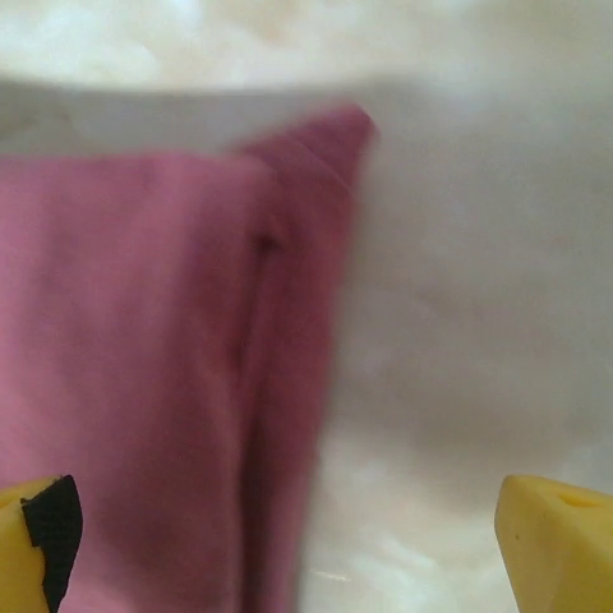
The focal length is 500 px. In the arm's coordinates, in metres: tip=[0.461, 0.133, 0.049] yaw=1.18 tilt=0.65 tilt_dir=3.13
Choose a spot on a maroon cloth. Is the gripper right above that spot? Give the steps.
Maroon cloth: at (110, 322)
Where the gripper would land: (325, 471)
Gap right in the picture ≈ -0.051 m
Gap up in the picture ≈ 0.037 m
Picture right, in the arm's axes = (cos(yaw), sin(yaw)) = (cos(1.18), sin(1.18)) = (0.381, 0.925)
Picture up, in the arm's axes = (-sin(yaw), cos(yaw)) = (-0.925, 0.381)
Move = gap right · picture right + gap up · picture up = -0.051 · (0.381, 0.925) + 0.037 · (-0.925, 0.381) = (-0.054, -0.033) m
New position = tip + move = (0.461, 0.133) + (-0.054, -0.033) = (0.407, 0.100) m
Length of the move = √((-0.054)² + (-0.033)²) = 0.063 m
Lined up (within 0.02 m)? 0.063 ≥ 0.02, so no
